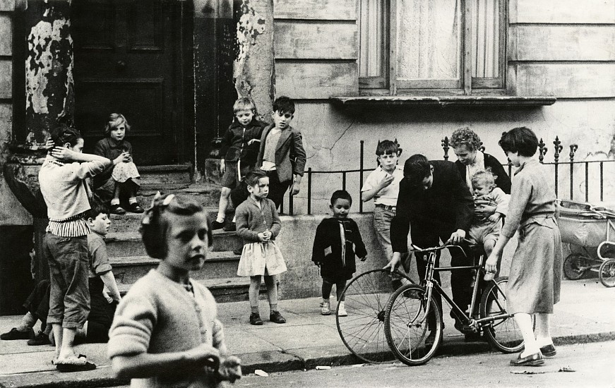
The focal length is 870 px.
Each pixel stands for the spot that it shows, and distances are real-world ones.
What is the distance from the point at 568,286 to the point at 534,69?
9.44 feet

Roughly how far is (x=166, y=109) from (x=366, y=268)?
3.20m

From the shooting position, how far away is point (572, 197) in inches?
448

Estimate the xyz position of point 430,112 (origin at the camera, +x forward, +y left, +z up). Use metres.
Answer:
(10.91, -1.54, 1.02)

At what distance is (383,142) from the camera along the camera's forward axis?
30.6ft

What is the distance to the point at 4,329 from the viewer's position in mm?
8234

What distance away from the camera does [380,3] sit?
36.1 feet

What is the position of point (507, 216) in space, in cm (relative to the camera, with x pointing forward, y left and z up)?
(707, -163, -19)

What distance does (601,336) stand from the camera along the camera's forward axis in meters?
8.17

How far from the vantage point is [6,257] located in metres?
9.12

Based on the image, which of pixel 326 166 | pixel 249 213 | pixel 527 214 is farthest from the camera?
pixel 326 166

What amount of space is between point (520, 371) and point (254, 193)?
3068 millimetres

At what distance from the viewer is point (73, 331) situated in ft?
22.4

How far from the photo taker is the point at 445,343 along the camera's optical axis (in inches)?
306

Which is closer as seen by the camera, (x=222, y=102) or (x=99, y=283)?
(x=99, y=283)

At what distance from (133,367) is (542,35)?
9604 millimetres

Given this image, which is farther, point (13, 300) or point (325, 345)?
point (13, 300)

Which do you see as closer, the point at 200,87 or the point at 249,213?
the point at 249,213

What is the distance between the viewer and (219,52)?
1068cm

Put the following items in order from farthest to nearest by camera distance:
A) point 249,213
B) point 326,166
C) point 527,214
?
point 326,166 > point 249,213 > point 527,214

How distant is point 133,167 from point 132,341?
7145 mm

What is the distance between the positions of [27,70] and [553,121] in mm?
6644

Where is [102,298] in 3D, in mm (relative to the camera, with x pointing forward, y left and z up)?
(7773, 1833, -939)
